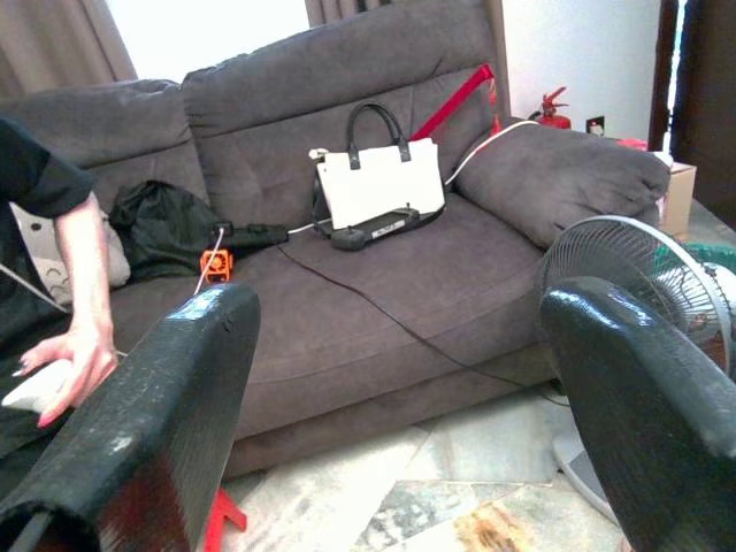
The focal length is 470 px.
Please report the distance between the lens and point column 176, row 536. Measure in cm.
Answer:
6.6 cm
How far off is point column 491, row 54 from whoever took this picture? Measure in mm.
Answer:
1325 mm
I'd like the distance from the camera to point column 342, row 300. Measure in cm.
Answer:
92.6 cm
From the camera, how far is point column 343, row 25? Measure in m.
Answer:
1.276 m
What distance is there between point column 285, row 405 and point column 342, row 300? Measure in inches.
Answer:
9.2 in
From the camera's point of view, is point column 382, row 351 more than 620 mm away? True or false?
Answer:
true
